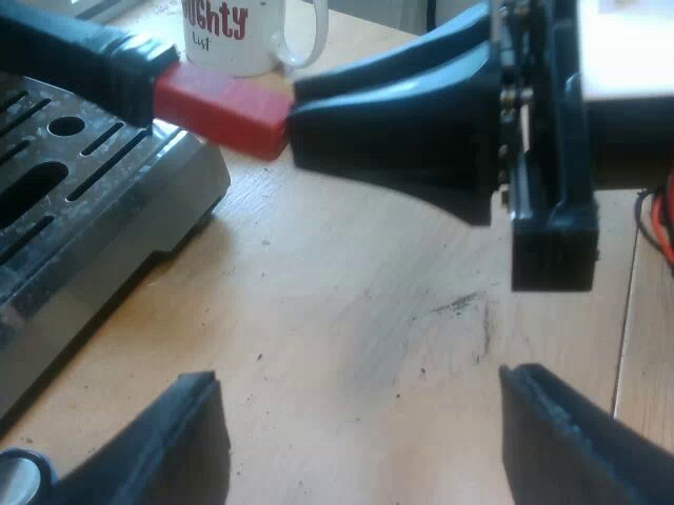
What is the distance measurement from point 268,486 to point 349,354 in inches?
3.24

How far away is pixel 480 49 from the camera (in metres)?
0.20

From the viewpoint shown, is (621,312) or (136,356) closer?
(136,356)

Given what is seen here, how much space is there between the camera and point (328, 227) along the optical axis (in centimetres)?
40.0

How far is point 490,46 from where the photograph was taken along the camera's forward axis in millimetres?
193

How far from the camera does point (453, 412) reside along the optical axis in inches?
12.45

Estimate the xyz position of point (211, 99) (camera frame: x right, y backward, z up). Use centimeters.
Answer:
(-4.5, -21.6, 5.7)

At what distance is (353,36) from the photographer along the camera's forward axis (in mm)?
582

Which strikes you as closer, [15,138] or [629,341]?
[15,138]

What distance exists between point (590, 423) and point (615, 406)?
0.872ft

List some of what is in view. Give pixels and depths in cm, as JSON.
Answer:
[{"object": "white mug", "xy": [248, 32], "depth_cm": 48.5}, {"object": "drip tray", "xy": [83, 200], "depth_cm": 30.8}, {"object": "wooden table", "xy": [349, 316], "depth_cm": 35.1}]

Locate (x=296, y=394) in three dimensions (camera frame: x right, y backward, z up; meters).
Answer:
(-0.024, -0.313, -0.062)

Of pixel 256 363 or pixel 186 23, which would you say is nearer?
pixel 256 363

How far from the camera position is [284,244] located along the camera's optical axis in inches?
15.15

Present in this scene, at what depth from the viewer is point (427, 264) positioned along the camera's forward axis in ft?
1.27

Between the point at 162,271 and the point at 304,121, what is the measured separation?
0.18 metres

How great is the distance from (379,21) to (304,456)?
1.12m

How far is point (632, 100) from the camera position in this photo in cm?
17.0
